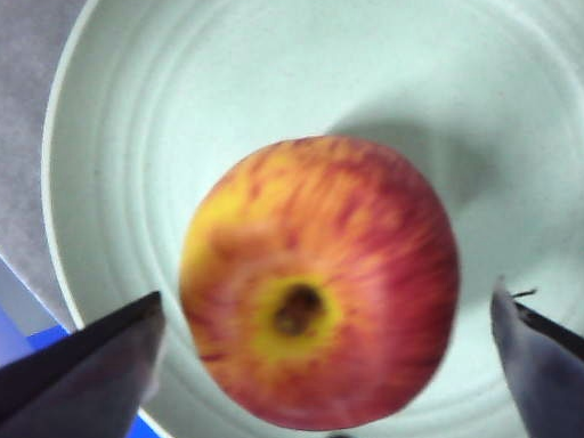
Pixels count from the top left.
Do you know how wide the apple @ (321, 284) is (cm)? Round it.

6 centimetres

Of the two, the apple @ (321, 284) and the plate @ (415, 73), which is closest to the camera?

the apple

